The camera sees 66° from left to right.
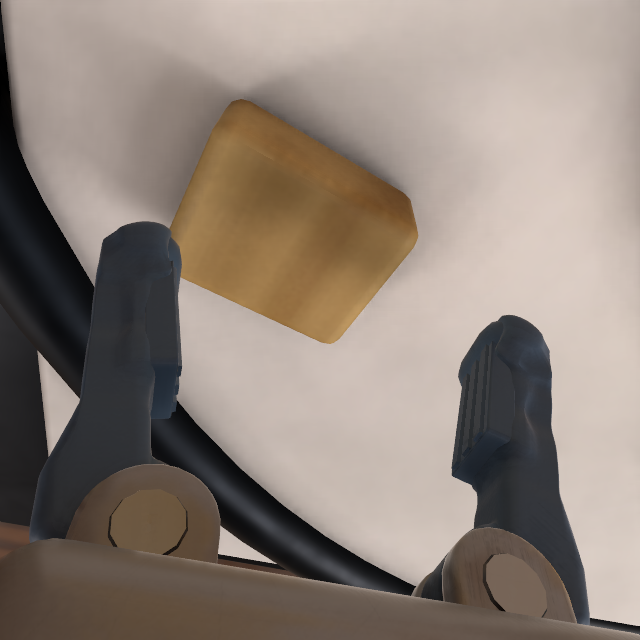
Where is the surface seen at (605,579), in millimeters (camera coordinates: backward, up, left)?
(-309, -162, -178)

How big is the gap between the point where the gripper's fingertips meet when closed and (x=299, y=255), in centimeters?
2.3

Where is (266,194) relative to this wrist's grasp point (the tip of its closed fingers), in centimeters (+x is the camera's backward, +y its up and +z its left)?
(-0.5, 2.9, 1.7)

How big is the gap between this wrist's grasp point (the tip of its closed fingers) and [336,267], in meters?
0.021

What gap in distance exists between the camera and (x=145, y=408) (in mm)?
78

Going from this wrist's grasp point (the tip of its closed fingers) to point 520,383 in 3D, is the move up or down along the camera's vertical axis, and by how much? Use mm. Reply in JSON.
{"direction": "down", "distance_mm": 17}

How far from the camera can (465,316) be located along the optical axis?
185 mm

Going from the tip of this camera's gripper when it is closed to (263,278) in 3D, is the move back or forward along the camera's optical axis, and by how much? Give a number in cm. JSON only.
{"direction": "forward", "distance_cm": 2.1}

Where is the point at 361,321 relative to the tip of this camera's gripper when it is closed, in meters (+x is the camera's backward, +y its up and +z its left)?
(-0.065, -0.004, -0.013)

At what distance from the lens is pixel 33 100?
14.2 cm

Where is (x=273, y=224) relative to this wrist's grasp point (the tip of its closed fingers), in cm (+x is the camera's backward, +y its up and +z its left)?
(-1.0, 2.2, 1.5)

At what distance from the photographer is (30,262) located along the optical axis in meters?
0.163

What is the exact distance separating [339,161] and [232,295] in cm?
5.0

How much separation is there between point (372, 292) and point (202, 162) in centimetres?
5.9

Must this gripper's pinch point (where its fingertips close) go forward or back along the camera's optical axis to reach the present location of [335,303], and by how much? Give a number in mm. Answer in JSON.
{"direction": "forward", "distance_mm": 26}

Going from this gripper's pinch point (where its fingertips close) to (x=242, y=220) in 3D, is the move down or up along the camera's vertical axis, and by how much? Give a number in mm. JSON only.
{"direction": "up", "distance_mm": 23}

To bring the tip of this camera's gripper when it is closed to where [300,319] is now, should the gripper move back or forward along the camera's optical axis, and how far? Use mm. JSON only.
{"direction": "forward", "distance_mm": 30}

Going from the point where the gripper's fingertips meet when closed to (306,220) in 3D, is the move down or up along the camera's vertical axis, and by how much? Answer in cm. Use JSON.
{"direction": "up", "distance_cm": 2.3}

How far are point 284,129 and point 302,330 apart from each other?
5.9 cm

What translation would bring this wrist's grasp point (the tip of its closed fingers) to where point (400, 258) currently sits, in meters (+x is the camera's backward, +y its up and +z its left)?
(-0.016, 0.014, -0.020)
